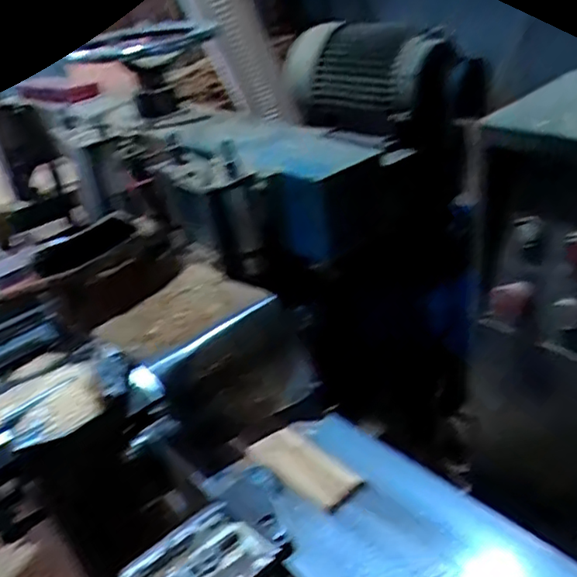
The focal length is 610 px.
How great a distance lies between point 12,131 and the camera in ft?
4.947

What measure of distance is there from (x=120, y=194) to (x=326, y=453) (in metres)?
0.650

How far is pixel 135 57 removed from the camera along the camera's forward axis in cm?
112.5

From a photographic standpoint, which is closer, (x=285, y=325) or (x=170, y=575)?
(x=170, y=575)

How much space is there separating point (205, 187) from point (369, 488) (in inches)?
18.30

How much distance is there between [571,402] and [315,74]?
0.704m

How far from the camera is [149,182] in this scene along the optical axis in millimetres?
914

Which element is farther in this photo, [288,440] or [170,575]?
[288,440]

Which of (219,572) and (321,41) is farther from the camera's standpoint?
(321,41)

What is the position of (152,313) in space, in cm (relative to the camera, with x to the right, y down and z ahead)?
(-19.2, 3.6, 86.3)

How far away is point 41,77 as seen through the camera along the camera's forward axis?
5.983ft

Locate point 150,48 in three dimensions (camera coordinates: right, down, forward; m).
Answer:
(-0.255, -0.445, 1.135)

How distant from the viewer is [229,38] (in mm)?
1329

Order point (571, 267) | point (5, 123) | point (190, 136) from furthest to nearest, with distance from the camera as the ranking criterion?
point (5, 123) > point (190, 136) > point (571, 267)

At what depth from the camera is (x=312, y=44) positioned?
1.060 meters

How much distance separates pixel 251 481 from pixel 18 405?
44.0 centimetres

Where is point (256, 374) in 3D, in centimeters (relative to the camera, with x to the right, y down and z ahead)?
(-4.4, 11.8, 84.0)

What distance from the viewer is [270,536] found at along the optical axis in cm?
73.6

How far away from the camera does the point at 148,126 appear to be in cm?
120.4

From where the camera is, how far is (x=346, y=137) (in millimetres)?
1009

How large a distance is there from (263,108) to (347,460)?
0.947 m

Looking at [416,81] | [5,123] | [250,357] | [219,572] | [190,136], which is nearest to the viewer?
[219,572]

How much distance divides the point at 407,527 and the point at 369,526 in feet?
0.151
